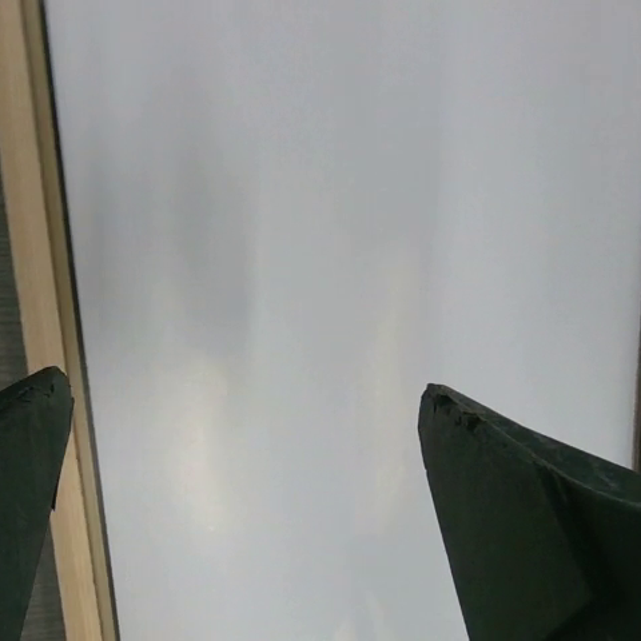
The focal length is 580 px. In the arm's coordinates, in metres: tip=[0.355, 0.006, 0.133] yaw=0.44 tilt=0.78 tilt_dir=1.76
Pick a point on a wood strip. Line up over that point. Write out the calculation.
Wood strip: at (24, 130)
Going straight down, the gripper lands at: (187, 330)
Gap right in the image ≈ -0.064 m
Gap up in the image ≈ 0.082 m
Image right, in the arm's axes = (cos(yaw), sin(yaw)) = (cos(0.44), sin(0.44)) = (0.905, 0.426)
Image up, in the arm's axes = (-sin(yaw), cos(yaw)) = (-0.426, 0.905)
Move = gap right × image right + gap up × image up = -0.064 × (0.905, 0.426) + 0.082 × (-0.426, 0.905) = (-0.093, 0.047) m
Goal = tip + move = (0.355, 0.006) + (-0.093, 0.047) = (0.262, 0.053) m
Length of the move = √((-0.093)² + 0.047²) = 0.104 m
Lined up before the move (within 0.02 m)? 0.104 ≥ 0.02, so no
